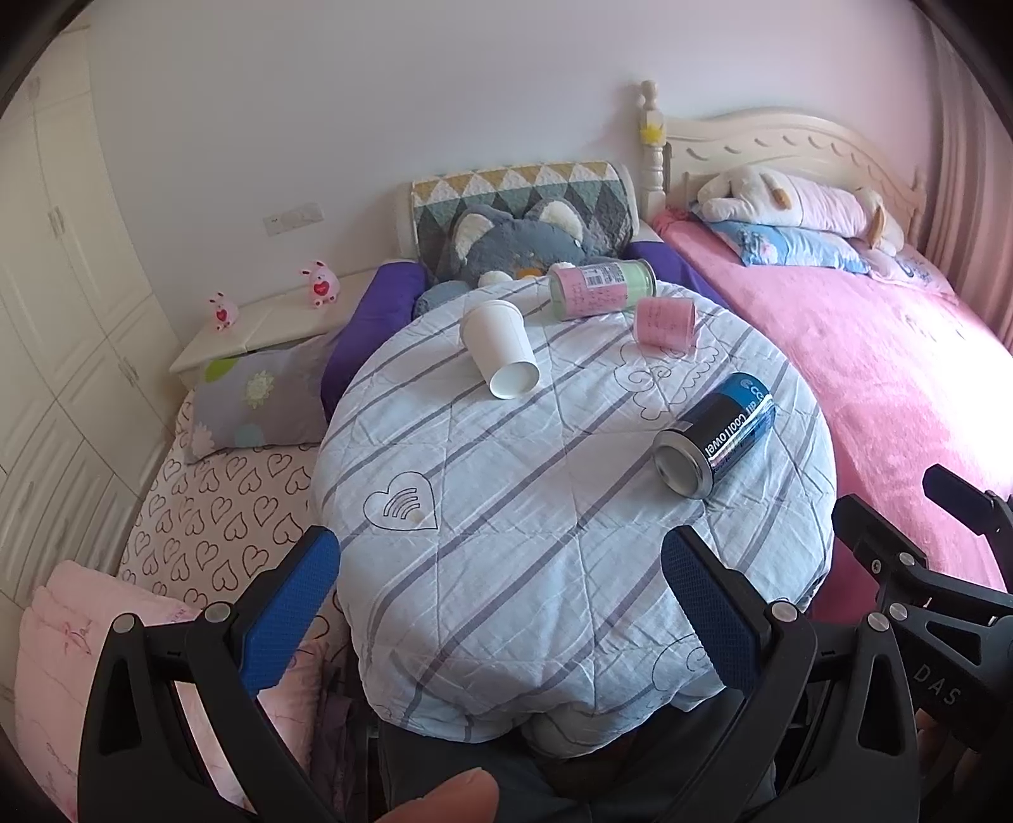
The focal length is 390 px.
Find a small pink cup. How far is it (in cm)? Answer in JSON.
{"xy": [665, 321], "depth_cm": 40.2}
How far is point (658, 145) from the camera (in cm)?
99.2
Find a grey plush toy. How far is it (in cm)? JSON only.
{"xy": [520, 244], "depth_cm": 98.3}
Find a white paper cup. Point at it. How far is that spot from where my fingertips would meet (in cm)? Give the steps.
Where the fingertips would meet: at (497, 518), depth ~ 13.1 cm
White paper cup: at (499, 349), depth ~ 38.2 cm
Forward = object depth - fingertip depth = 38.2 - 13.1 = 25.1 cm
Right of the fingertips ~ 0.2 cm
Down from the fingertips ~ -10.2 cm
Straight-line distance = sqrt(forward**2 + right**2 + down**2) = sqrt(25.1**2 + 0.2**2 + (-10.2)**2) = 27.1 cm
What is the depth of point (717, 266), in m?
0.90
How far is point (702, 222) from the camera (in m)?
1.12
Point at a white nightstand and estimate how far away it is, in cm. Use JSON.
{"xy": [266, 323], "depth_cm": 124.6}
